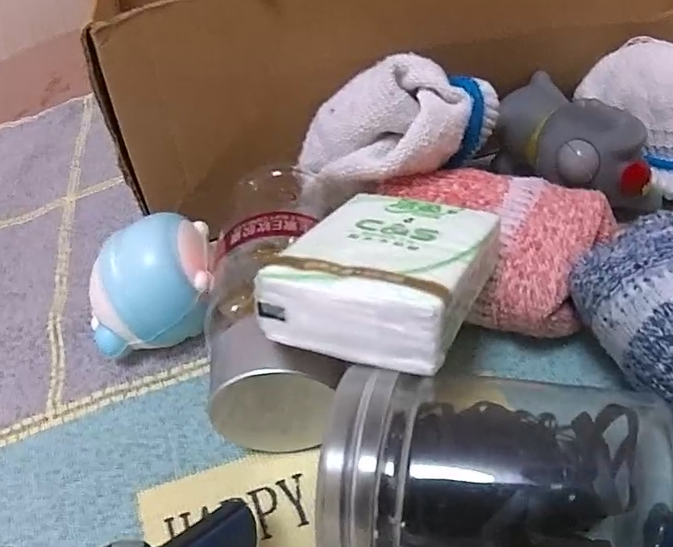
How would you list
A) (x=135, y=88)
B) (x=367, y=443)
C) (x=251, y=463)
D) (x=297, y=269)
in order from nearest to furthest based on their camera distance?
1. (x=367, y=443)
2. (x=297, y=269)
3. (x=251, y=463)
4. (x=135, y=88)

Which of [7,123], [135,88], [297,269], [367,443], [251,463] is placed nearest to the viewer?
[367,443]

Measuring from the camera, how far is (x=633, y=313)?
0.466 feet

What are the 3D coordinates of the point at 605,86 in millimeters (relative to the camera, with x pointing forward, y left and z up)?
(238, -114, 87)

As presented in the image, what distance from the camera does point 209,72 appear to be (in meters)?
0.206

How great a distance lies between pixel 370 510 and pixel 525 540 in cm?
3.2

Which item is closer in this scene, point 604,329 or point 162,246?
point 604,329

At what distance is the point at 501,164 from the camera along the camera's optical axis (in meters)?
0.246

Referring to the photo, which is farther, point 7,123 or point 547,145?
point 7,123

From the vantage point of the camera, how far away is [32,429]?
19.5 centimetres

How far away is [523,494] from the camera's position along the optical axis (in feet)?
0.352

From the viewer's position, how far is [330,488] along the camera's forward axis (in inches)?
4.54

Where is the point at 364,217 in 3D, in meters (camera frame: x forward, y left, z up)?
(0.165, -0.007, 0.015)

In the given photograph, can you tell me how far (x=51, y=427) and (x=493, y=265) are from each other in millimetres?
161

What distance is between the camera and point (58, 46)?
22.63 inches

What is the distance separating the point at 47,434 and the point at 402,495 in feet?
0.471

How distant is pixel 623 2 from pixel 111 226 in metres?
0.260

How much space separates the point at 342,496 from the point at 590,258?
99mm

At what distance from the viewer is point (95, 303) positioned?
0.195 meters

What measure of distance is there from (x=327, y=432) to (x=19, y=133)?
386mm

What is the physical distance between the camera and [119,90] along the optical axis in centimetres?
20.0

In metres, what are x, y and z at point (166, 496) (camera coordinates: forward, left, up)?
(0.169, 0.054, -0.065)

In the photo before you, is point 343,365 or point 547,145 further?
point 547,145
